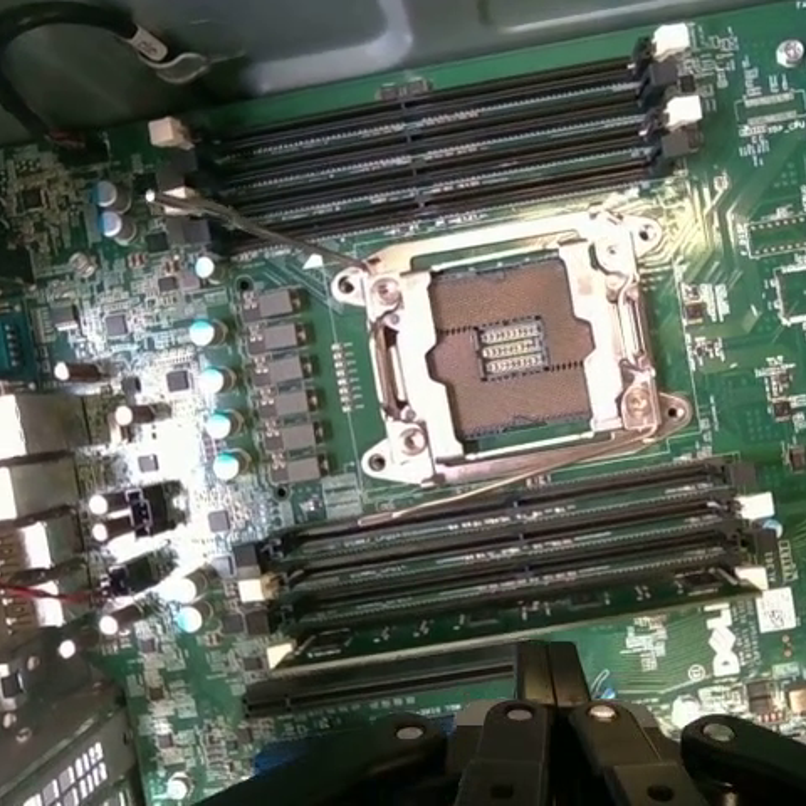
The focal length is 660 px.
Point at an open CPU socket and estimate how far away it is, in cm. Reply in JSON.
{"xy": [506, 343], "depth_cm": 20.5}
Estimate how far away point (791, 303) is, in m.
0.204
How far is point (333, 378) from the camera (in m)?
0.208
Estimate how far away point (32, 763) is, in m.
0.175
